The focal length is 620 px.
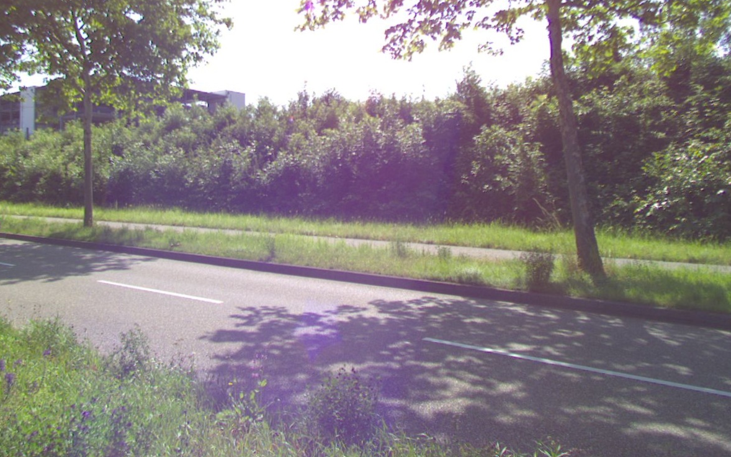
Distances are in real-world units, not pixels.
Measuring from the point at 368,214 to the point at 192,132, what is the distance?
1739 centimetres

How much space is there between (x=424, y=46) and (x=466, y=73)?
1635cm

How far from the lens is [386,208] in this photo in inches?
944

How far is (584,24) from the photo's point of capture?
13512 millimetres

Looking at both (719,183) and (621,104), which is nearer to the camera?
(719,183)

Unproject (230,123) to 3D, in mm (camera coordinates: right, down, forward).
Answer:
(-8336, -6307, 37219)

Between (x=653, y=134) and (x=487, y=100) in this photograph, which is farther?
(x=487, y=100)

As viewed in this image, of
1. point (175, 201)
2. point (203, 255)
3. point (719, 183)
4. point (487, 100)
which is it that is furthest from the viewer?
point (175, 201)

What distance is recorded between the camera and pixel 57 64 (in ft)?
62.3

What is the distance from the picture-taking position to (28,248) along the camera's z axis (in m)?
15.4

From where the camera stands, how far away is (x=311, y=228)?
2045 centimetres

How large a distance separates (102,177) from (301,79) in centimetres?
1310

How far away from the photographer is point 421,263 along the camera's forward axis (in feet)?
42.2

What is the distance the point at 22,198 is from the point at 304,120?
21.7 metres

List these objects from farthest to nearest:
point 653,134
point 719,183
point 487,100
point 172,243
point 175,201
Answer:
point 175,201 → point 487,100 → point 653,134 → point 719,183 → point 172,243

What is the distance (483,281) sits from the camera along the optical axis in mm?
9779

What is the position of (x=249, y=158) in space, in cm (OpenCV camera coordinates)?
(-555, -325, 2914)

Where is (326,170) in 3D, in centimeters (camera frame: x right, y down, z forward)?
(-164, -236, 2589)

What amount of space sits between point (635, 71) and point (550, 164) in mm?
7153

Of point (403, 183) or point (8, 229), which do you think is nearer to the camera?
point (8, 229)

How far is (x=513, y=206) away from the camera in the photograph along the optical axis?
22.5m

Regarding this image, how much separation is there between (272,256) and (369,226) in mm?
8913

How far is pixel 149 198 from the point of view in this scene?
33450 millimetres
